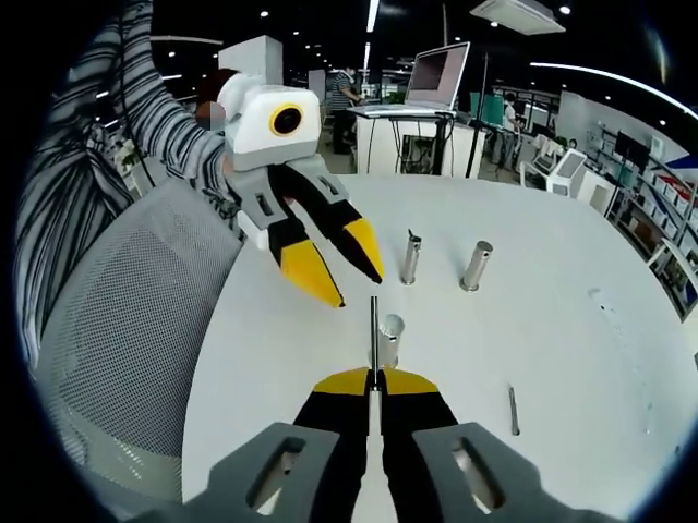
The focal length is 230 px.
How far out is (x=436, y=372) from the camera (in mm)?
191

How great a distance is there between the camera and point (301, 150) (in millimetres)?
173

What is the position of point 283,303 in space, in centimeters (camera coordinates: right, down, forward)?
(-9.2, 4.2, 25.1)

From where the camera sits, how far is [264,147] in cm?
14.6

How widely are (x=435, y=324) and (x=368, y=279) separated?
0.320 ft

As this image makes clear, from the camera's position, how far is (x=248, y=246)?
1.084 ft

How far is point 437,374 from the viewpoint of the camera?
7.47 inches

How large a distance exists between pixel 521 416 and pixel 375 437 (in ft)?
0.46

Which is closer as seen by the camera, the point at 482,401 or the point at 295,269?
the point at 295,269

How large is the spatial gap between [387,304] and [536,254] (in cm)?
29.7

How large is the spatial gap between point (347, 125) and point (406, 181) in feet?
11.25

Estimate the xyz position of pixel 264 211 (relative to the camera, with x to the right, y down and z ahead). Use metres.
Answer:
(-0.070, -0.039, 0.150)

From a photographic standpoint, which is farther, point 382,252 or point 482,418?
point 382,252

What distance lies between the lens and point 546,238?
0.37 m

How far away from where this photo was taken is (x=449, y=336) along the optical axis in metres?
0.22

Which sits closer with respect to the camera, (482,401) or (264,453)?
(264,453)

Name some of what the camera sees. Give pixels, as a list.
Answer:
- cotter pin (373, 328)
- grey mesh chair (121, 316)

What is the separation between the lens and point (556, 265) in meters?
0.31
